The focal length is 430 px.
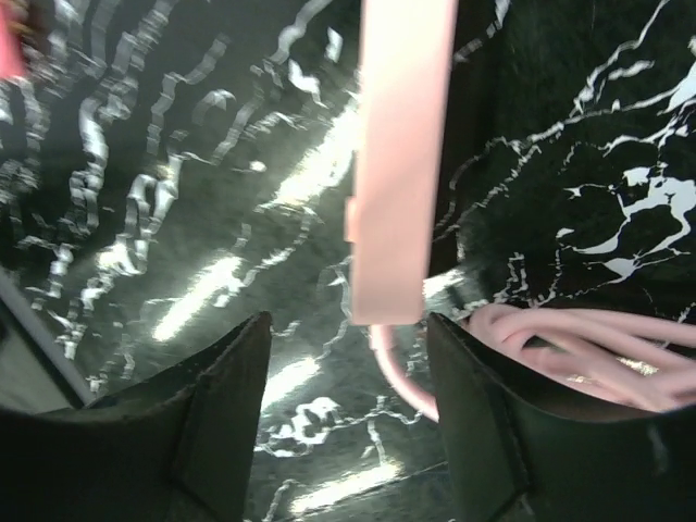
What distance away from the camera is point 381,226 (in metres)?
0.147

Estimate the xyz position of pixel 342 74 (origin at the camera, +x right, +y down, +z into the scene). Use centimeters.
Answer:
(-0.4, -8.3, 18.3)

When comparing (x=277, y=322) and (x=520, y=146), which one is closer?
(x=520, y=146)

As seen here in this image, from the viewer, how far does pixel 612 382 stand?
0.460 ft

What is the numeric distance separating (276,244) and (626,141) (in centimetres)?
16.0

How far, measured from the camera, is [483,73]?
161 millimetres

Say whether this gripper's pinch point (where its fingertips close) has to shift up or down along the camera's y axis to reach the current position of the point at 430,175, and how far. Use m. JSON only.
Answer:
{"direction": "up", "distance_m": 0.049}

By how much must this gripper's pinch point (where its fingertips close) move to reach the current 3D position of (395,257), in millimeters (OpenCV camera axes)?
(17, -22, 1)

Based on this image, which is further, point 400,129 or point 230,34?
point 230,34

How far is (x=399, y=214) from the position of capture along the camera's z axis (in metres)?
0.145

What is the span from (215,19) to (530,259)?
0.181 m

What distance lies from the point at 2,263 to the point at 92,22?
22.6 centimetres

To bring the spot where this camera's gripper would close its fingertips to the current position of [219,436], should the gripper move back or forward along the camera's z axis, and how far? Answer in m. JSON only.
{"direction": "back", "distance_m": 0.060}

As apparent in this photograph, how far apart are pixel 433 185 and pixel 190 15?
156 mm

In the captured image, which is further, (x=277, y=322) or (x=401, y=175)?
(x=277, y=322)

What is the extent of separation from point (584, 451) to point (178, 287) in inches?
10.06

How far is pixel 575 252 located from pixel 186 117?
199mm

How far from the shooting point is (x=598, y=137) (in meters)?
0.152

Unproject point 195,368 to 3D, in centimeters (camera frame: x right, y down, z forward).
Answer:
(-3.5, 2.3, 9.4)

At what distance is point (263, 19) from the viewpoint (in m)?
0.190

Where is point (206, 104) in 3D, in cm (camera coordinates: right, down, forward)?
(-7.5, -8.2, 21.7)

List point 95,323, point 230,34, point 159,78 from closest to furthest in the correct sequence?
point 230,34, point 159,78, point 95,323

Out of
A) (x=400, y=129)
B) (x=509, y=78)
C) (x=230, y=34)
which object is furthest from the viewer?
(x=230, y=34)

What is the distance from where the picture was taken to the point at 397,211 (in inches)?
5.71

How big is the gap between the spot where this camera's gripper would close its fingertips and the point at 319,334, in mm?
84

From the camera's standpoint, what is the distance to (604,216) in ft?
0.520

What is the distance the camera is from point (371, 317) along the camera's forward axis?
6.24 inches
